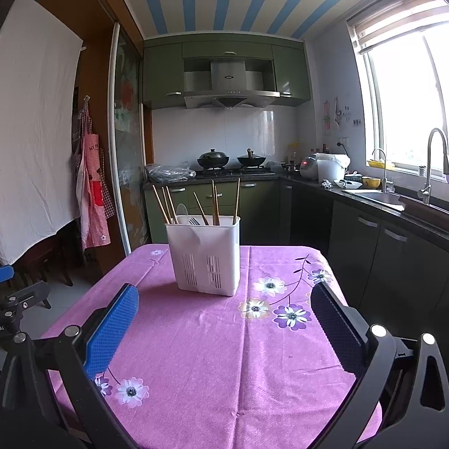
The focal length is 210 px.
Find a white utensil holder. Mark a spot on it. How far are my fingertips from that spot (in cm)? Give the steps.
Where the fingertips would meet: pixel (223, 286), depth ≈ 12.9 cm
White utensil holder: pixel (203, 253), depth ≈ 40.5 cm
Forward = object depth - fingertip depth = 40.5 - 12.9 = 27.6 cm
Right of the fingertips ≈ -3.7 cm
Down from the fingertips ≈ 1.2 cm
Straight-line distance = √(forward² + right² + down²) = √(27.6² + (-3.7)² + 1.2²) = 27.9 cm
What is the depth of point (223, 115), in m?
2.188
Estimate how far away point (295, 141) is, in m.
2.357
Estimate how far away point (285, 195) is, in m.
1.822
